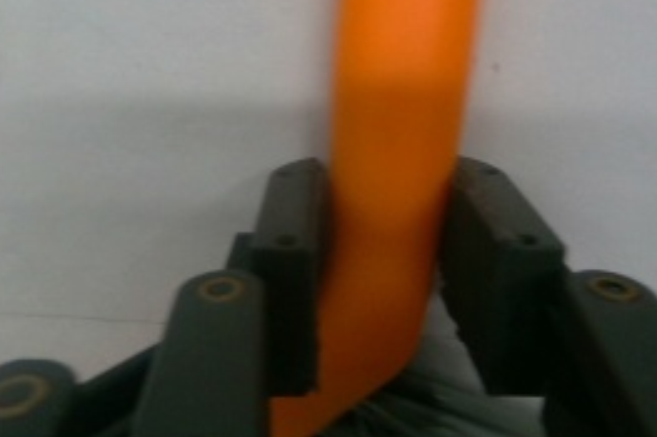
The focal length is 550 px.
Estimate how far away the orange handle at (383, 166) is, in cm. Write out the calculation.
Actual size ≈ 1.9 cm
Opposite edges: (330, 158), (451, 178)
Size in pixels = √((451 − 330)² + (178 − 158)²) = 123 px
Distance = focal length × actual size / size in pixels = 550 × 1.9 / 123 = 8.5 cm
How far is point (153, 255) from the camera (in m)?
0.109
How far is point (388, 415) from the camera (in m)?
0.097
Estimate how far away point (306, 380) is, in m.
0.075
